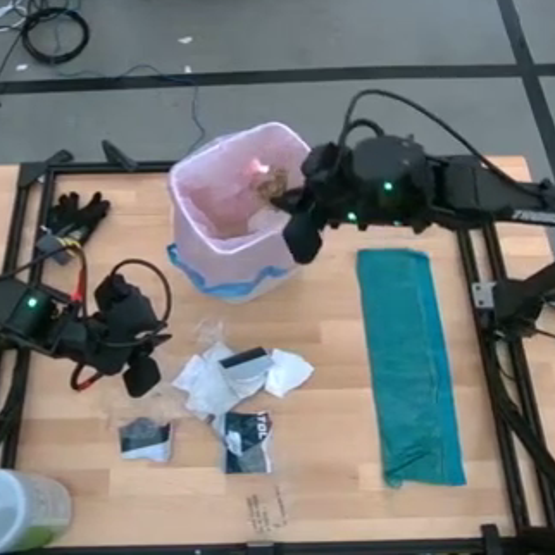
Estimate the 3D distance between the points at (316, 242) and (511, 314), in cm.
41.8
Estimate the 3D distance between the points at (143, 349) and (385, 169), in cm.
44.1
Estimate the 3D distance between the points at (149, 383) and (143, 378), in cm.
1.0
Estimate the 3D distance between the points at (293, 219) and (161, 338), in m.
0.322
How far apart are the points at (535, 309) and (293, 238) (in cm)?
47.7
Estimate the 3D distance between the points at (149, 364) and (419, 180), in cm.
44.8
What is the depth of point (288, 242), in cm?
67.4
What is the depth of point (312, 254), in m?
0.681
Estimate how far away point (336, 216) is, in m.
0.700
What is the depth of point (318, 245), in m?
0.692
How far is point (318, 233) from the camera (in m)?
0.689
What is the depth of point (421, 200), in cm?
61.6
